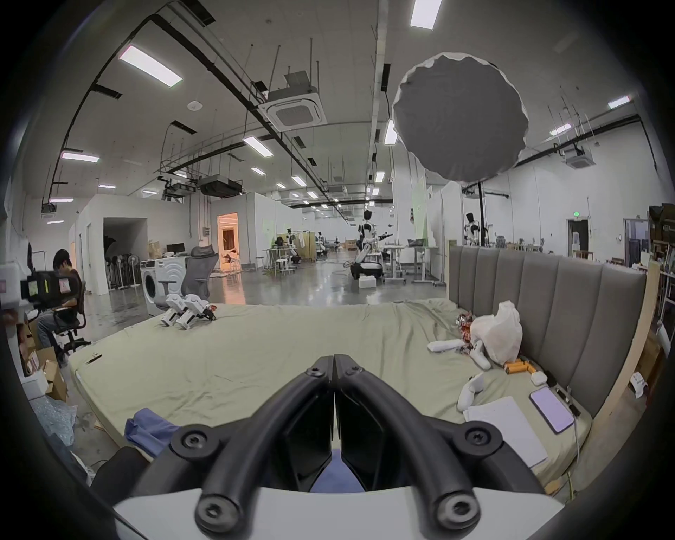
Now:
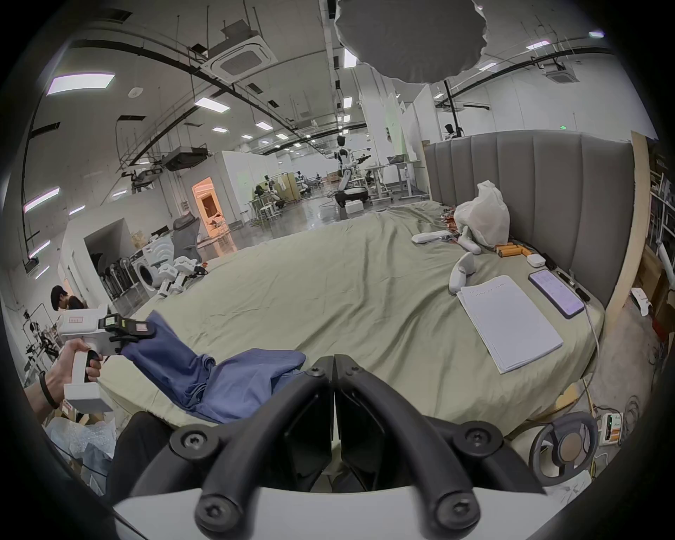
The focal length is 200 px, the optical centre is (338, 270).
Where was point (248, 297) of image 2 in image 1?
[258, 370]
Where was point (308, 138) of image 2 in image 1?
[336, 202]
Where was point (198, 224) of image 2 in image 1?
[215, 259]
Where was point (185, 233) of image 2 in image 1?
[200, 264]
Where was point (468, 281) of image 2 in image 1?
[475, 399]
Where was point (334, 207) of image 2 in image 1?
[347, 277]
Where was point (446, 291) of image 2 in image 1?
[454, 408]
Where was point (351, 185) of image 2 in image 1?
[368, 259]
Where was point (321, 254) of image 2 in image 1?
[337, 342]
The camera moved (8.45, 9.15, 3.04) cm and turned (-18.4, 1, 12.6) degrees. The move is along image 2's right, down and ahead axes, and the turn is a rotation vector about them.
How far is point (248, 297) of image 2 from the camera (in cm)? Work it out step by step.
Same point in image 1: (258, 370)
Lens distortion: too large to triangulate
Estimated depth ≈ 62.9 cm
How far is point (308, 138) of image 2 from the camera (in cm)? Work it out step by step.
Same point in image 1: (336, 202)
Lens distortion: too large to triangulate
Estimated depth ≈ 614.8 cm
